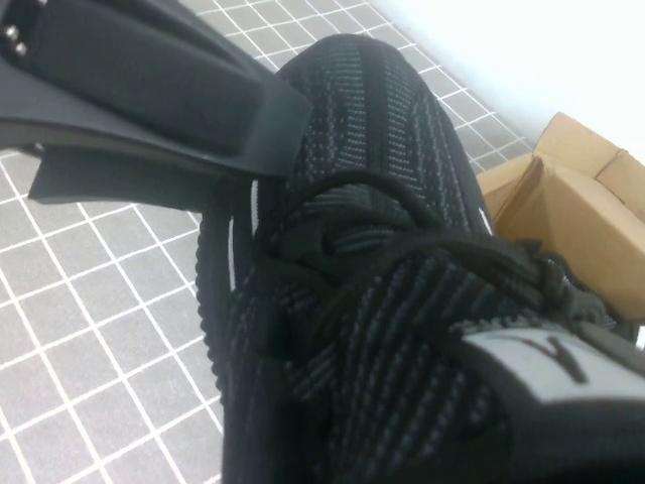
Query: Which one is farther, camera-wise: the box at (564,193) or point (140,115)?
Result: It would be the box at (564,193).
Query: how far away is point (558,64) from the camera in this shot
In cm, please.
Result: Looks like 66 centimeters.
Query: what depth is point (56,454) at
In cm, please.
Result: Somewhere near 40 centimeters.
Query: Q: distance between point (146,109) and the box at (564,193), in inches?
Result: It comes to 16 inches.
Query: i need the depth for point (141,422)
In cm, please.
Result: 42 centimeters.
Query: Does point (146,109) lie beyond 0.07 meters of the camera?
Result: yes
